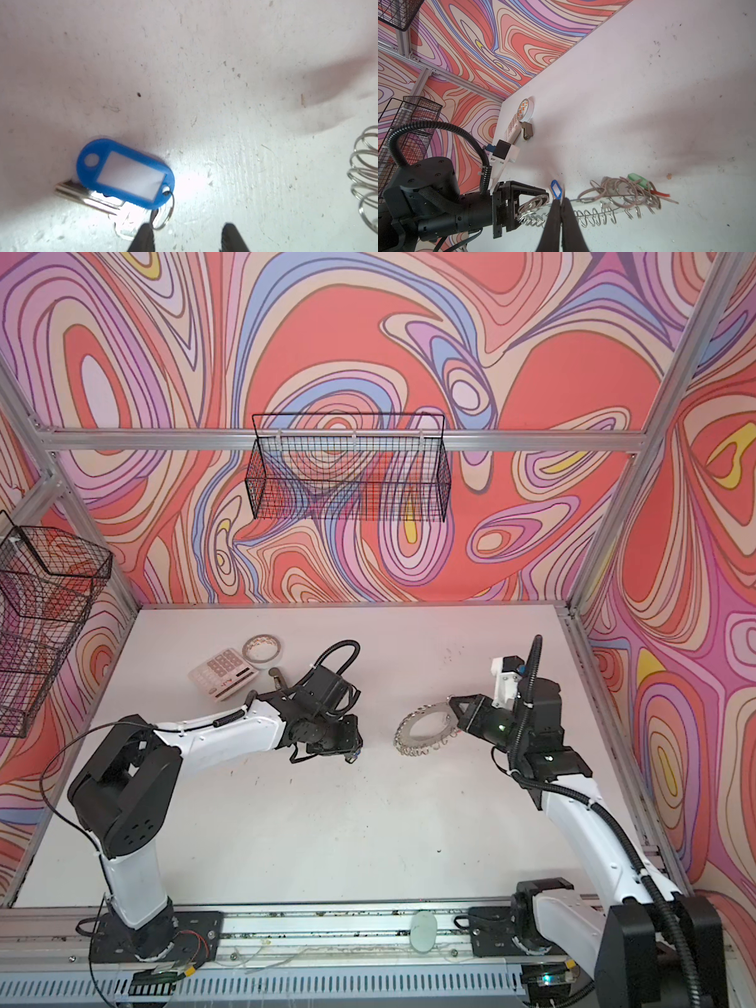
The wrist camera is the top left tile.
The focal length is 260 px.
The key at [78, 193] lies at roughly 0.12 meters from the camera.
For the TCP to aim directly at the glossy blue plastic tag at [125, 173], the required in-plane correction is 0.03 meters to the left and 0.00 meters up.
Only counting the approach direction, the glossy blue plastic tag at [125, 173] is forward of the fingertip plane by 0.03 meters.
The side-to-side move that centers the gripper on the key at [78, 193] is 0.05 meters to the left.
